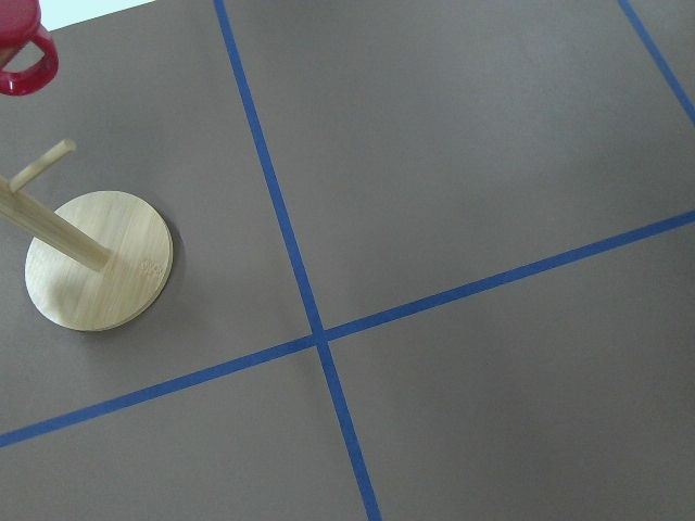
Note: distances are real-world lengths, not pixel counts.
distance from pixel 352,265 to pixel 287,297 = 6.3 centimeters
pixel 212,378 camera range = 41.8 centimeters
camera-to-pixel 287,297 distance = 43.7 centimeters
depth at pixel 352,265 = 44.4 centimeters
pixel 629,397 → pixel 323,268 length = 27.1 centimeters
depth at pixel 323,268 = 44.4 centimeters
